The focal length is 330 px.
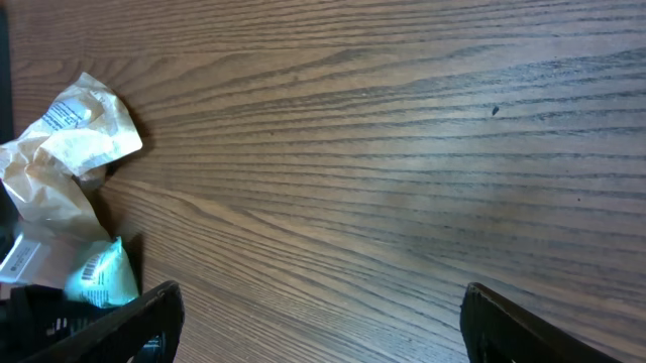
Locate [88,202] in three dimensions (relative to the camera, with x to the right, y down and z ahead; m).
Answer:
(-0.238, 0.023, 0.333)

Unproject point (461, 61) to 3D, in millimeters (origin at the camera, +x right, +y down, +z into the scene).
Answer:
(77, -64, 176)

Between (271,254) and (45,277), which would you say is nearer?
(271,254)

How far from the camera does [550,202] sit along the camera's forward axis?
0.530 ft

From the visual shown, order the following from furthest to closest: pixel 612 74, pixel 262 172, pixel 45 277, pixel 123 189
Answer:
pixel 123 189
pixel 45 277
pixel 262 172
pixel 612 74

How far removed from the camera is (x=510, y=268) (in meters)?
0.172

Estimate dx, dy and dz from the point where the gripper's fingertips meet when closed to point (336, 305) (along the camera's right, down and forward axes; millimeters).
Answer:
(12, 51, 130)

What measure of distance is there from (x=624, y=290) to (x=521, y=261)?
0.137 feet

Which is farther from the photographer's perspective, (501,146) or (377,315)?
(377,315)

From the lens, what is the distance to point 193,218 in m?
0.287

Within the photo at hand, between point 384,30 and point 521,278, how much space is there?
0.158 metres

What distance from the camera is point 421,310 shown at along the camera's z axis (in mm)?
197

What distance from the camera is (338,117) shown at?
0.700 ft

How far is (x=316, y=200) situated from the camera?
226 millimetres

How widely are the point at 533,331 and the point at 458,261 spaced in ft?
0.413

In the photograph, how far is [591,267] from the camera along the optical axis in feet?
0.511

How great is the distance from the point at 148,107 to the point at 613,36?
334mm

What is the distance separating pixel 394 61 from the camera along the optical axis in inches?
7.61

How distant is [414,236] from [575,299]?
0.082 meters

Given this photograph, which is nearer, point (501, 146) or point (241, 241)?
point (501, 146)

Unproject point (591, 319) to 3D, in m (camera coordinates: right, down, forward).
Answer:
(0.132, 0.068, 0.157)

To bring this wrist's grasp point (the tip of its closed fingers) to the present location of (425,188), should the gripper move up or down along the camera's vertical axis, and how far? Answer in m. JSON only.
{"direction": "up", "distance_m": 0.030}

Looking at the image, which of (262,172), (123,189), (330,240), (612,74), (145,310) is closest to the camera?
(145,310)

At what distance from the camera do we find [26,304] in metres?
0.266

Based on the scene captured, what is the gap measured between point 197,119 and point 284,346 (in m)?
0.196

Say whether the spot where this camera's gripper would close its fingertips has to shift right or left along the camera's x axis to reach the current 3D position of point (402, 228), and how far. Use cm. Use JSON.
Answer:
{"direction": "right", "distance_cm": 5.0}

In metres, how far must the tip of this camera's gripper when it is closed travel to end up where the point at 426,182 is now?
0.118
